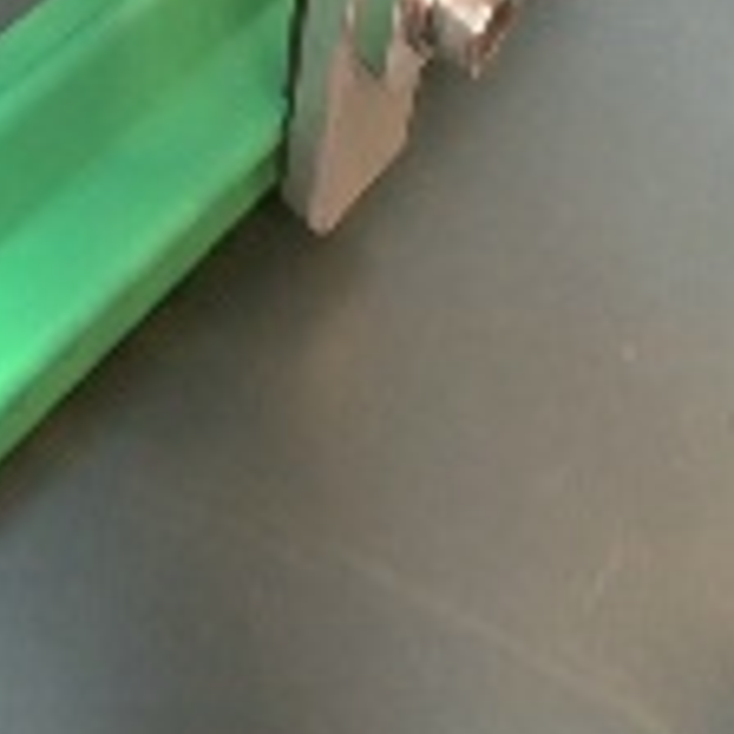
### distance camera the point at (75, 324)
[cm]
Approximately 12.8 cm.

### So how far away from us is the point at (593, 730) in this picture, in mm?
Approximately 131 mm.

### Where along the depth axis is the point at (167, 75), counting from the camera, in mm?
Maybe 141 mm.

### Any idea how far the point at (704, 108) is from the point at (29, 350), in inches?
Roughly 4.5 in.

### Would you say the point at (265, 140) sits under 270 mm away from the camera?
Yes

